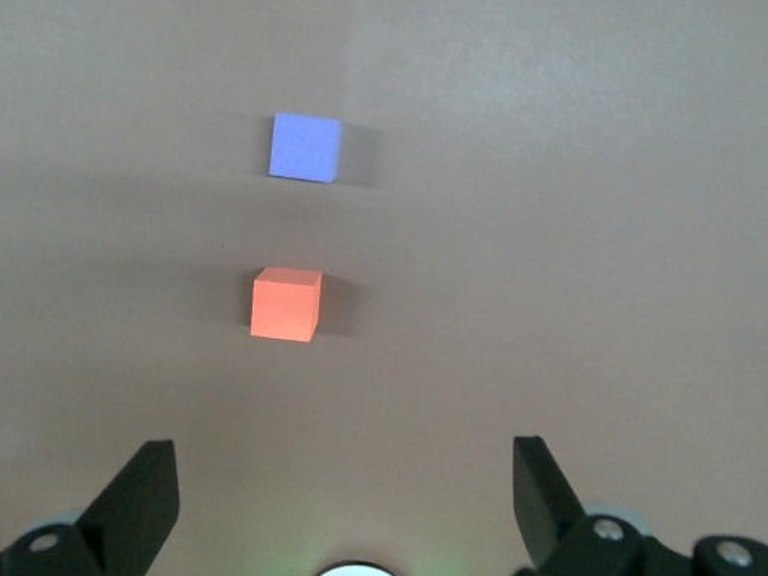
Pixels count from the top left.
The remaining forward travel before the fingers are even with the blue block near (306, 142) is 16 inches.
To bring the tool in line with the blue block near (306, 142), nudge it left.
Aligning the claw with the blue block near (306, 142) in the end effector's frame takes 2 inches to the left and 4 inches up.
